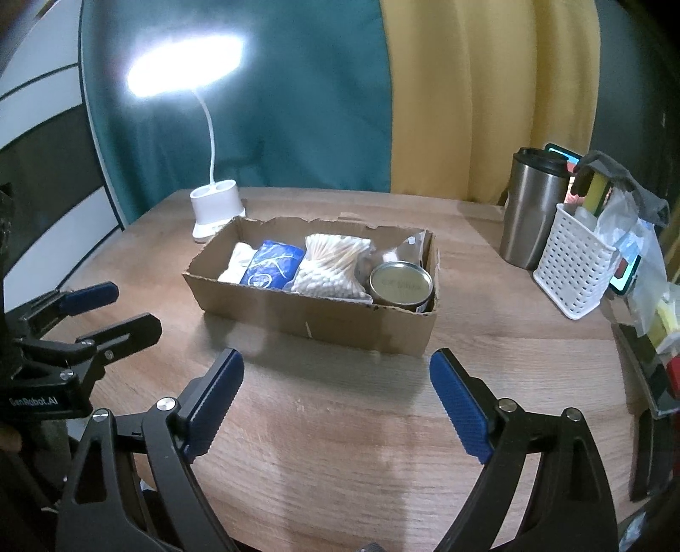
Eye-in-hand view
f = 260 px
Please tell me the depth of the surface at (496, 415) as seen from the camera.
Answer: 0.063 metres
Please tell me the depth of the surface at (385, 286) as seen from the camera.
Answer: 0.215 metres
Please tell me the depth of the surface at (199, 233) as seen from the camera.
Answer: 0.410 metres
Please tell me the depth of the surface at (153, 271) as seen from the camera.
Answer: 0.359 metres
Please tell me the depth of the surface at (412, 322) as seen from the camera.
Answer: 0.195 metres
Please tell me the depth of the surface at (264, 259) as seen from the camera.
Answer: 0.275 metres
